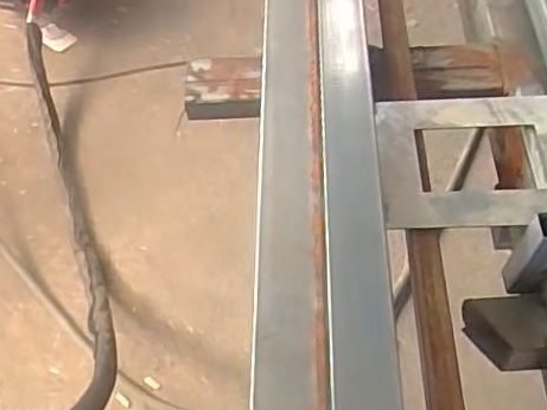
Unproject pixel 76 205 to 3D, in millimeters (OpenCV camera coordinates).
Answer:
(-424, 1, 1426)

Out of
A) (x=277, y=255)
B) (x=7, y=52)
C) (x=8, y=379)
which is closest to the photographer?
(x=277, y=255)

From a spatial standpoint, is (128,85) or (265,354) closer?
(265,354)

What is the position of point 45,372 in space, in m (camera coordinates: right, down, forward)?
(-0.428, 0.315, 1.258)

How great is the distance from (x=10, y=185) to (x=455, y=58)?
120.3 cm

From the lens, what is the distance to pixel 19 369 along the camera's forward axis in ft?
4.161

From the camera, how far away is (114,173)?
151.9 cm

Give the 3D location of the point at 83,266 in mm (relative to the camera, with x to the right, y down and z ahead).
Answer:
(-384, 123, 1343)

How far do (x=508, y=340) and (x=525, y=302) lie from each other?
0.030m

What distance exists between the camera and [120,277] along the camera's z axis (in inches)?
52.72

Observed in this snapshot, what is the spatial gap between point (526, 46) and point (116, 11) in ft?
4.705

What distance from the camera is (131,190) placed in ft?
4.872

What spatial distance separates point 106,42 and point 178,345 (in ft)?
2.924

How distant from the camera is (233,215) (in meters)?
1.391

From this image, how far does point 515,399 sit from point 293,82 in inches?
34.98

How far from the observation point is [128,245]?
1380 millimetres

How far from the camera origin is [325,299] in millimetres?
412

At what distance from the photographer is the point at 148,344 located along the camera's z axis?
4.151 feet

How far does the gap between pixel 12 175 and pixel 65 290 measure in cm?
34.7

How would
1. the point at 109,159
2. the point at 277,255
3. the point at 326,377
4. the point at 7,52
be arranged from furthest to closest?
the point at 7,52 > the point at 109,159 > the point at 277,255 > the point at 326,377

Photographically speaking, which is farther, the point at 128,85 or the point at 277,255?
the point at 128,85

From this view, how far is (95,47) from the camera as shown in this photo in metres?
1.734

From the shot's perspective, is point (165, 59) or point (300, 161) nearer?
point (300, 161)
